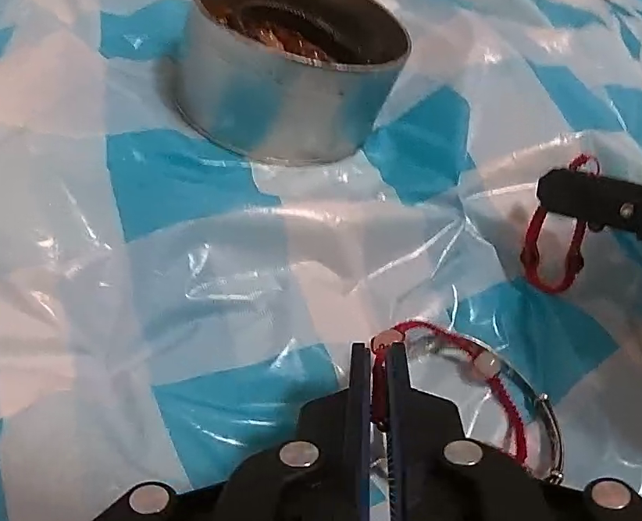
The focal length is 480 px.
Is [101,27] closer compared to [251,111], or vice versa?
[251,111]

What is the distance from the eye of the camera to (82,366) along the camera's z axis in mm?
137

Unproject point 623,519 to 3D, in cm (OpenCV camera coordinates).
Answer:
(4.5, 4.1, 5.6)

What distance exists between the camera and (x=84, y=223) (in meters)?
0.150

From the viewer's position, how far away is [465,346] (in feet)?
0.547

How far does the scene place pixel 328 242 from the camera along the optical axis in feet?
0.561

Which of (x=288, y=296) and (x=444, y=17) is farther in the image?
(x=444, y=17)

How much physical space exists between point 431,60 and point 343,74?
0.324 ft

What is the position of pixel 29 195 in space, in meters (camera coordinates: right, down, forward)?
(-0.101, -0.021, 0.143)

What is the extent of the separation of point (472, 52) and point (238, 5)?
4.78 inches

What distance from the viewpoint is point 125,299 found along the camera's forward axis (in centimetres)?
14.8

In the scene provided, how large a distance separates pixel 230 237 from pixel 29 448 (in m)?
0.095

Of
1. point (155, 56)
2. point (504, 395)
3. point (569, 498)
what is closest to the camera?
point (569, 498)

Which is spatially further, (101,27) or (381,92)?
(101,27)

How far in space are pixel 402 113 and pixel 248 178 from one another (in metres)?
0.090

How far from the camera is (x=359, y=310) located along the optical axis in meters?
0.168

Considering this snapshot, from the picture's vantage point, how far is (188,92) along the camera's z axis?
0.596 feet

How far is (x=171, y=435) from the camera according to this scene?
12.5 centimetres

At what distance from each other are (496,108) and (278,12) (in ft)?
0.381

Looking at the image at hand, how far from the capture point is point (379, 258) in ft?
0.585

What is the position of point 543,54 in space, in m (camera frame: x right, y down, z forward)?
(0.131, -0.123, 0.245)

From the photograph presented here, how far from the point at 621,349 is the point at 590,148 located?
10.6cm

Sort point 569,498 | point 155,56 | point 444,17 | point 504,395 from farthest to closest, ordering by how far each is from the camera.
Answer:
1. point 444,17
2. point 155,56
3. point 504,395
4. point 569,498
